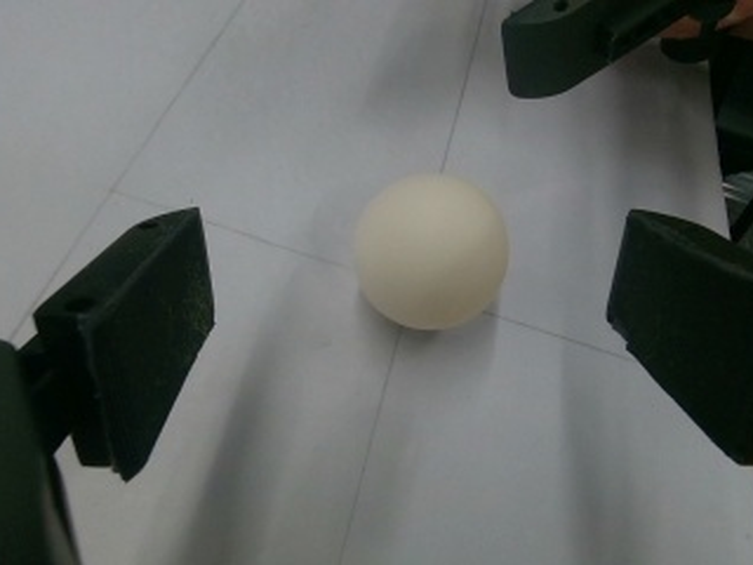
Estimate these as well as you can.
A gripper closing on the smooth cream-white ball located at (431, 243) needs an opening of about 3.7 centimetres.
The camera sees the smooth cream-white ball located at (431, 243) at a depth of 11.8 centimetres.
